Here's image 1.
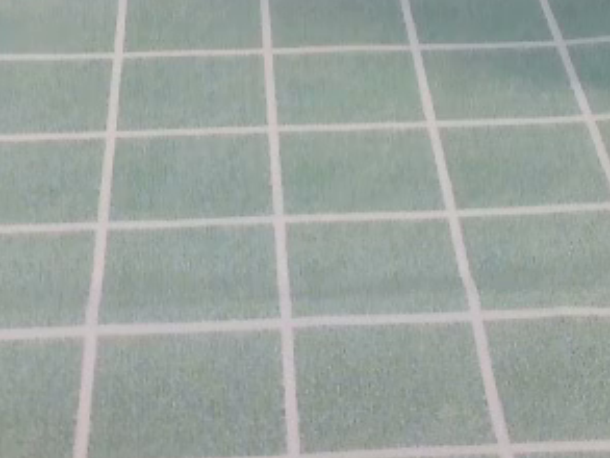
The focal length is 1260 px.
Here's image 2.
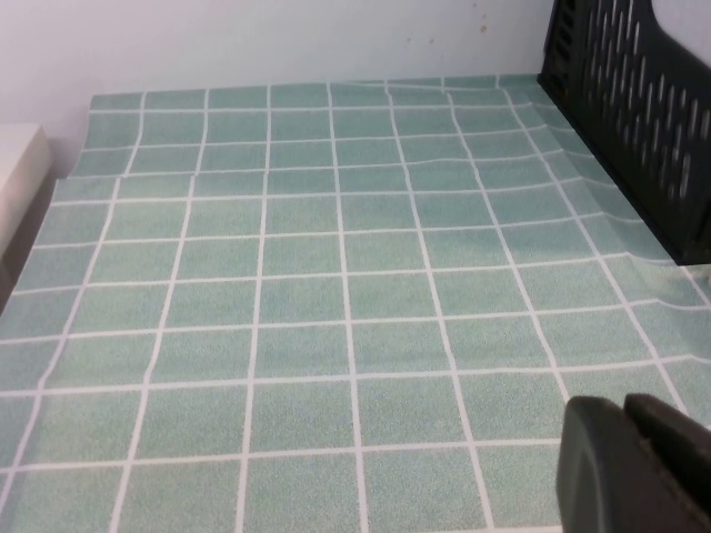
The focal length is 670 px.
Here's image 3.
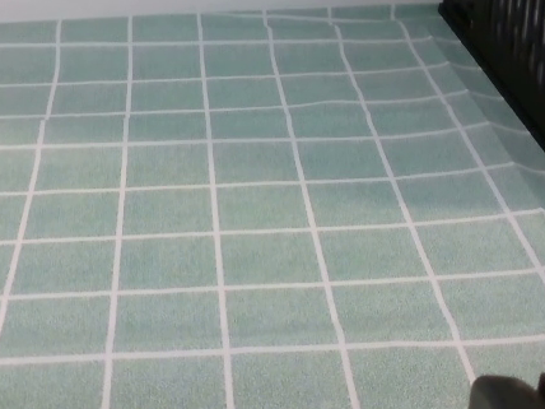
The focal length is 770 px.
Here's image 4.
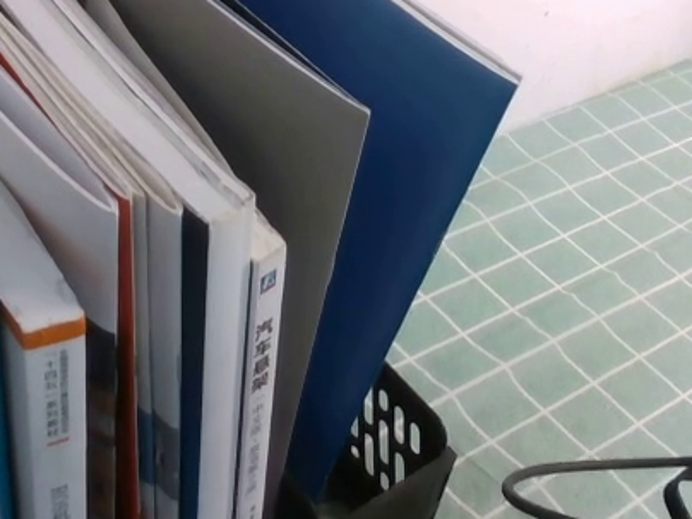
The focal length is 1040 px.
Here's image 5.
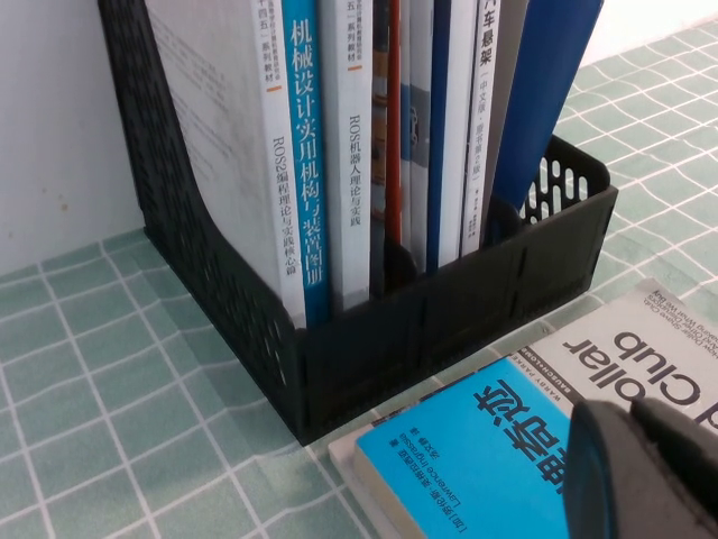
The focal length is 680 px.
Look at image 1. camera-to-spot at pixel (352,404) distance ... 31.1 cm
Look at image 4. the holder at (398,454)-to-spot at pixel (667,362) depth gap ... 19.3 cm
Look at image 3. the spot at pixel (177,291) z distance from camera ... 35.4 cm
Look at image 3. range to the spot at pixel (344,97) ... 50.2 cm
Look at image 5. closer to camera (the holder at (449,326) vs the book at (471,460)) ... the book
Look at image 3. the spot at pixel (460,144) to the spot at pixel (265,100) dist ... 12.4 cm
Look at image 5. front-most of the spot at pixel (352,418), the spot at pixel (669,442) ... the spot at pixel (669,442)
